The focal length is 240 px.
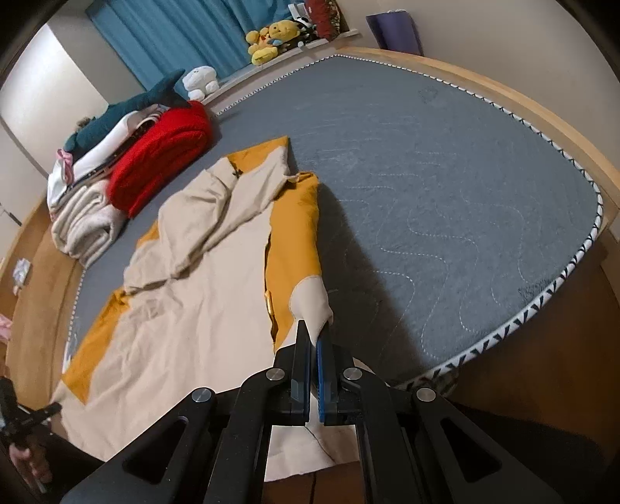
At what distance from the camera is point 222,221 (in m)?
0.460

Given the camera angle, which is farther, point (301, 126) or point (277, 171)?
point (301, 126)

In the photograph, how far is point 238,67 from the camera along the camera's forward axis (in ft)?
4.497

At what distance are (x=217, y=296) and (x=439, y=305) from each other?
0.324 m

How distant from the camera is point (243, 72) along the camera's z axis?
1.088 metres

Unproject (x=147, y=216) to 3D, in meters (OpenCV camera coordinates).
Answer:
(-0.683, -0.192, 0.815)

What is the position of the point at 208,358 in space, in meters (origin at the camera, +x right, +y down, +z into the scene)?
(-0.152, 0.142, 0.312)

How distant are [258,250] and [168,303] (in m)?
0.221

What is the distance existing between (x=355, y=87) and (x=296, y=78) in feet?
1.722

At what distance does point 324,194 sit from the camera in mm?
411

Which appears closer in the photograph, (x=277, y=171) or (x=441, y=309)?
(x=441, y=309)

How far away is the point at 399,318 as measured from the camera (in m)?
0.256

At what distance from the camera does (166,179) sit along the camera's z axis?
861mm

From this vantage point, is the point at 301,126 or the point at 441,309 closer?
the point at 441,309

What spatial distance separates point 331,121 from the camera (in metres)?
0.553

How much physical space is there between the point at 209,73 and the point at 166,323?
1.395 metres

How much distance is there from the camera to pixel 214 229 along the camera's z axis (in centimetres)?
45.5

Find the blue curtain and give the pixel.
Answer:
(174,37)
